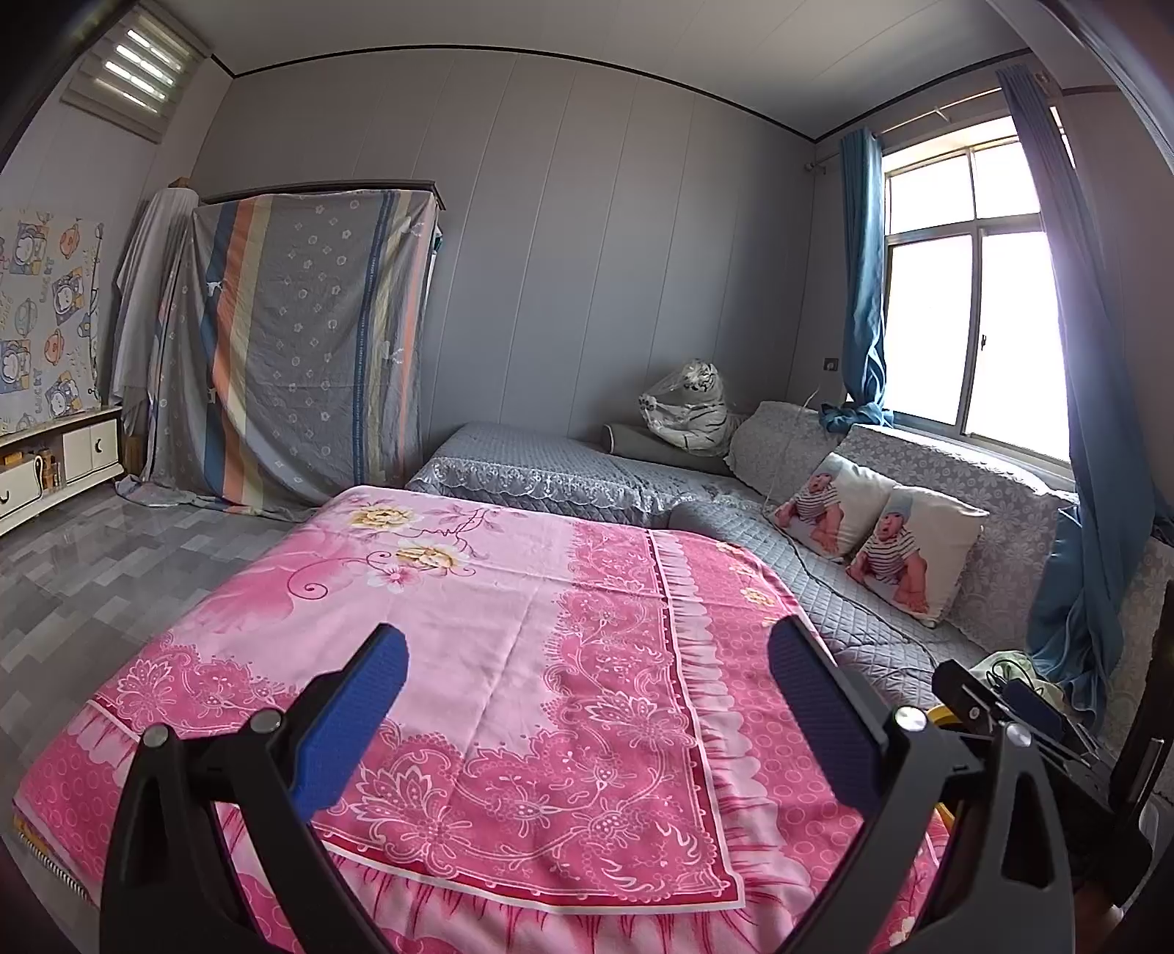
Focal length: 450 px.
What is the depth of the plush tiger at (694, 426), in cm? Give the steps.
Physical size ≈ 49.7 cm
Edges: (671, 373), (708, 456)
Size in the image = √((708 − 671)² + (456 − 373)²) = 91 px
Depth = focal length × physical size / size in the image = 450 × 49.7 / 91 = 245.8 cm
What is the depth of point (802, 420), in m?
2.057
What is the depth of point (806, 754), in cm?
30.0
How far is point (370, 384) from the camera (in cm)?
183.3
